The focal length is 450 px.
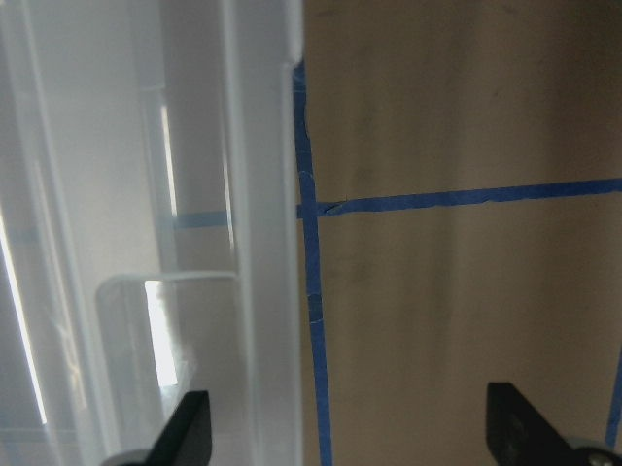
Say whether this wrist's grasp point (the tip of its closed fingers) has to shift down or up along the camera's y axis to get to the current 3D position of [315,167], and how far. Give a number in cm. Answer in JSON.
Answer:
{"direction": "up", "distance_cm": 10.1}

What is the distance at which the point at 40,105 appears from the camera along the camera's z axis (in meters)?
0.274

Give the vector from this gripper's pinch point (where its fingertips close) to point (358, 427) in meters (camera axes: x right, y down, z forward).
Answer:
(0.022, 0.098, 0.199)

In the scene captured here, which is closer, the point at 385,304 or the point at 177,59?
the point at 177,59

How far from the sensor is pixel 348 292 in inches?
12.70

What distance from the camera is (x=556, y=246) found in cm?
31.8

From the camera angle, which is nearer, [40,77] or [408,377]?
[40,77]

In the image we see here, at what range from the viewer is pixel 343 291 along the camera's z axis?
322mm

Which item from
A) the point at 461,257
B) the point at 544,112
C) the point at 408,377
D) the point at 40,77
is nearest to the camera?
the point at 40,77

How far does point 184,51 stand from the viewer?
26.8 centimetres

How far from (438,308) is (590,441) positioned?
18.7 cm

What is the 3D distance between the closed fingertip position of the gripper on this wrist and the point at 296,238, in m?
0.160

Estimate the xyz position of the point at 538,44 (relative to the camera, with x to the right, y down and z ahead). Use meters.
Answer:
(0.137, -0.115, 0.277)

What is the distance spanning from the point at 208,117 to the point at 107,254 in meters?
0.117

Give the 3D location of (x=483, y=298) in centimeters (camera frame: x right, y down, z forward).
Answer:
(12.2, 5.0, 32.8)

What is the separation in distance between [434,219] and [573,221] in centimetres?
9.8

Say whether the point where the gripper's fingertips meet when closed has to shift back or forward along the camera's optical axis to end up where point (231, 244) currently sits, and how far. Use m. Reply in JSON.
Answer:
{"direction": "forward", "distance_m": 0.146}

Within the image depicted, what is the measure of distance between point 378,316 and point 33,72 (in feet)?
0.901

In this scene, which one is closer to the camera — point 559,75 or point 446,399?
point 559,75

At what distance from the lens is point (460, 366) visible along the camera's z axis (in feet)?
1.132

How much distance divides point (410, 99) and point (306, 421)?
254mm

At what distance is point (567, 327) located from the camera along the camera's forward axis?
1.110ft

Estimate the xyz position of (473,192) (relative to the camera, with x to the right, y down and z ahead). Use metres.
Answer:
(0.106, -0.025, 0.304)

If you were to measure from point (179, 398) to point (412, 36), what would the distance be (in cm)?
30.2

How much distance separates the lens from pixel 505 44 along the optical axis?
0.276 meters

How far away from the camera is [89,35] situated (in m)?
0.264

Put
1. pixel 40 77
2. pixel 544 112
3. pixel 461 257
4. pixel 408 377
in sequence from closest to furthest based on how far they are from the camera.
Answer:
pixel 40 77 → pixel 544 112 → pixel 461 257 → pixel 408 377
